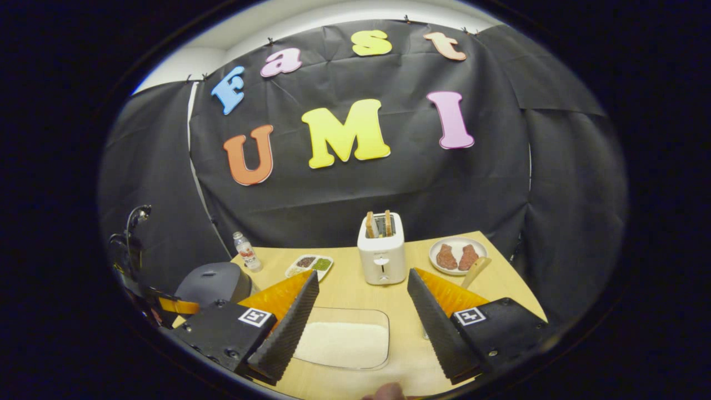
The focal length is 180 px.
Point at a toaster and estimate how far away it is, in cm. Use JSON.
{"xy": [381, 250], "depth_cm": 43.0}
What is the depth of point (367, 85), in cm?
63.0
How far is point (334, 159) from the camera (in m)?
0.742
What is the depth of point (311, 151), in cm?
73.8
